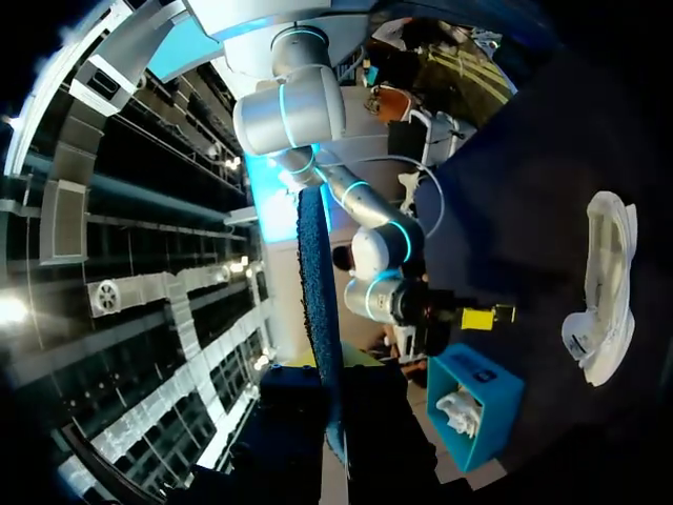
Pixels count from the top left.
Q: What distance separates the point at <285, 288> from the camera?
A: 238cm
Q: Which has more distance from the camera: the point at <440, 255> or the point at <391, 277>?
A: The point at <440, 255>
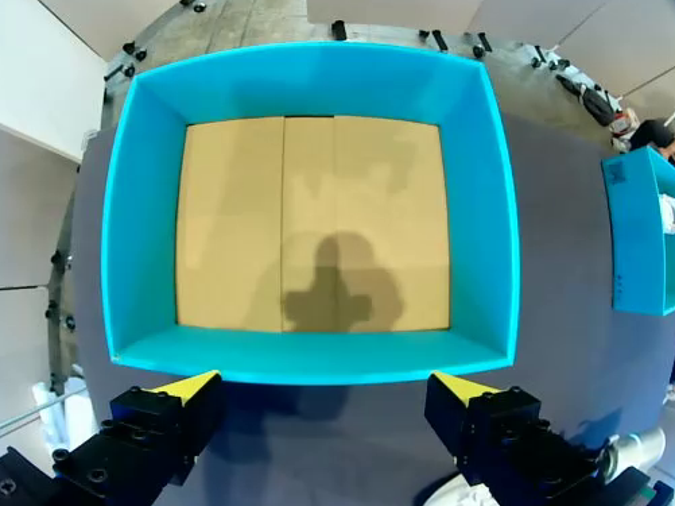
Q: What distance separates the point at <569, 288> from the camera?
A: 36cm
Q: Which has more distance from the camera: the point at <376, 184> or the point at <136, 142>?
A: The point at <376, 184>
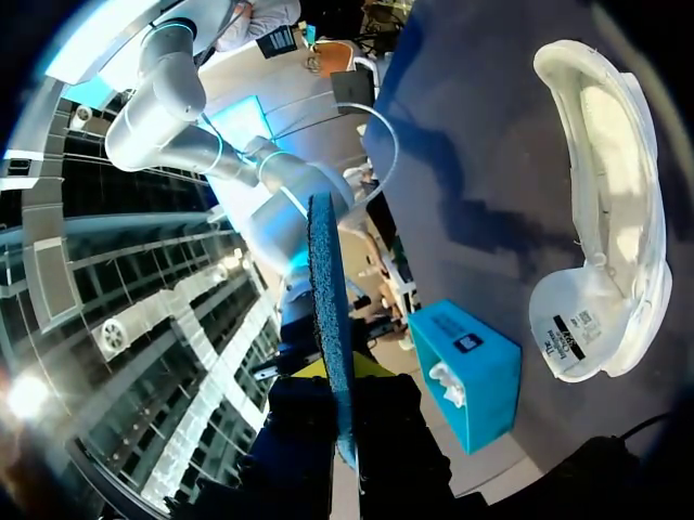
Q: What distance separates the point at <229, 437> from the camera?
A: 335cm
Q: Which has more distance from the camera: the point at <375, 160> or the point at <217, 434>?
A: The point at <217, 434>
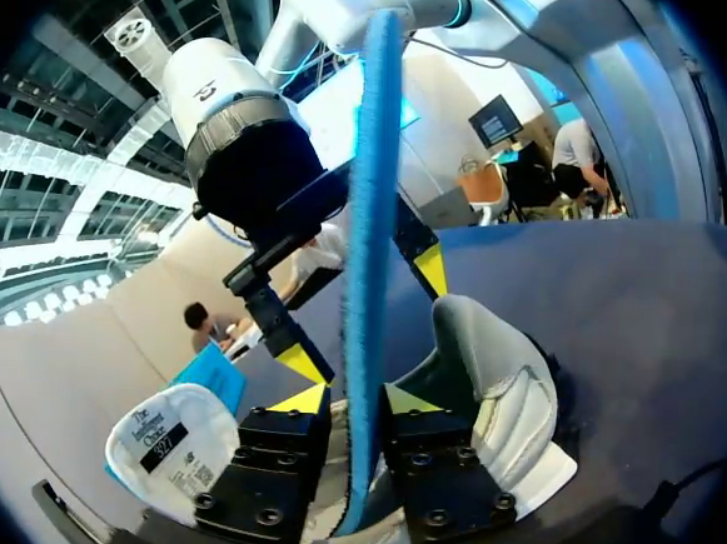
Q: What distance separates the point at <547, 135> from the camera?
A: 188cm
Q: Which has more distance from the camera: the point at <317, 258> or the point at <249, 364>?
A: The point at <317, 258>
